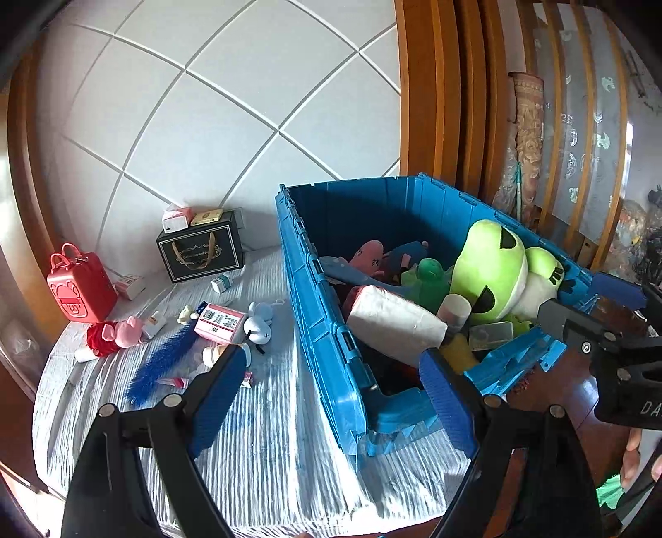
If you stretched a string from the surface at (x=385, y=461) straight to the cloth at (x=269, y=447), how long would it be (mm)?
203 millimetres

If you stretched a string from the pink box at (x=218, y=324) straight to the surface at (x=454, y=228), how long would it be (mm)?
603 millimetres

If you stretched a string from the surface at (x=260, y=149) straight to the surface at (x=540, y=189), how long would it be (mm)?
1415 millimetres

